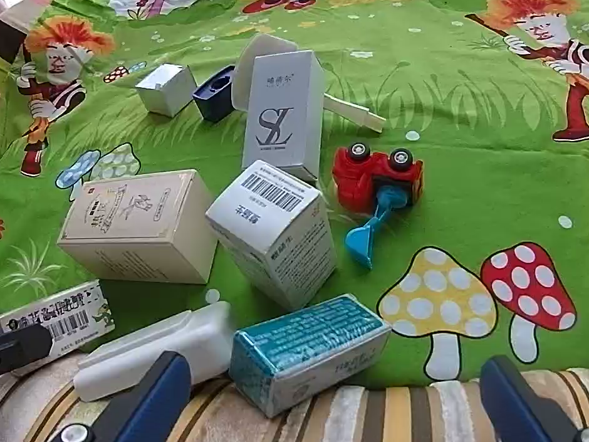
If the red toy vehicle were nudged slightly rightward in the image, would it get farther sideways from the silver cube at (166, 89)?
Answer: yes
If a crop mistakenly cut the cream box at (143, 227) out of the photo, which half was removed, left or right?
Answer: left
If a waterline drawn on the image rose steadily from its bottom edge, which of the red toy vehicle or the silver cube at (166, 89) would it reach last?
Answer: the silver cube
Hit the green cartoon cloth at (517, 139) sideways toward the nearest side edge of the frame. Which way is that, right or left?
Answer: right
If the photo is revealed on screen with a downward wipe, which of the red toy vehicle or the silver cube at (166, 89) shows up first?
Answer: the silver cube
